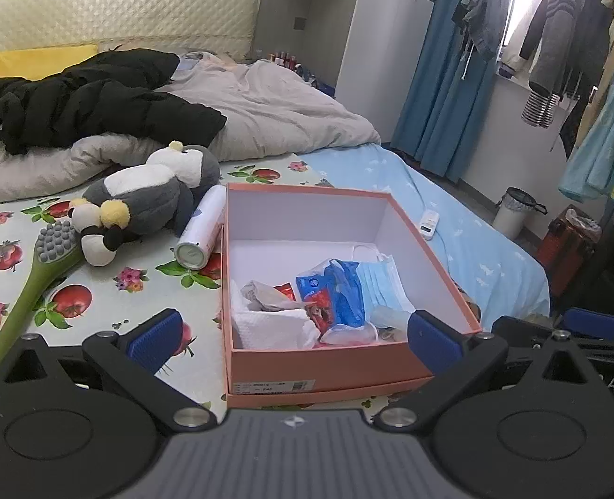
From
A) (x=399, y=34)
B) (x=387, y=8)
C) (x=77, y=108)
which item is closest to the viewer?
(x=77, y=108)

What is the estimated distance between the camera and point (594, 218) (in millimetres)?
1604

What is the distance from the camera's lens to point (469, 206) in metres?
2.22

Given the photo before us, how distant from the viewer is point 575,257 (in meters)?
1.36

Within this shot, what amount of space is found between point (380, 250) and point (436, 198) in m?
0.38

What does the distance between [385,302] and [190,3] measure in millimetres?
1922

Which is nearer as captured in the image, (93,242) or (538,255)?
(93,242)

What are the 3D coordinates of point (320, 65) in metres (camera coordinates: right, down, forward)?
(0.095, -1.183, 2.049)

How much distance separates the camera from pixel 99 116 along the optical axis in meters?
0.64

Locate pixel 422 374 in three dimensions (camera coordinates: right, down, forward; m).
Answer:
(0.150, 0.164, 0.420)

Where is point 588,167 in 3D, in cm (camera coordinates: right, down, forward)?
(104.5, -28.3, 95.7)

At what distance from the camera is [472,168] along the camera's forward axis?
233.9cm

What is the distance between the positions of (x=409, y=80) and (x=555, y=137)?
3.757ft

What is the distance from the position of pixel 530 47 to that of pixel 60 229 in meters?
1.89

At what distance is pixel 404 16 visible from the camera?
1.89 meters

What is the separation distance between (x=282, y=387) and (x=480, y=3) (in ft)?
5.23

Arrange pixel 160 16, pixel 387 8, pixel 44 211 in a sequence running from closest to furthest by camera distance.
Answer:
pixel 44 211 → pixel 160 16 → pixel 387 8

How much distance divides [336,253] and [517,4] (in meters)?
1.77

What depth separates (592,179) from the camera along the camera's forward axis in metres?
0.96

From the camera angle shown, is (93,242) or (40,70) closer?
(93,242)

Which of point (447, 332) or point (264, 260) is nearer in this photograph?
point (447, 332)

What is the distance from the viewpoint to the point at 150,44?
155.7cm

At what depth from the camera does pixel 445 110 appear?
216.4cm
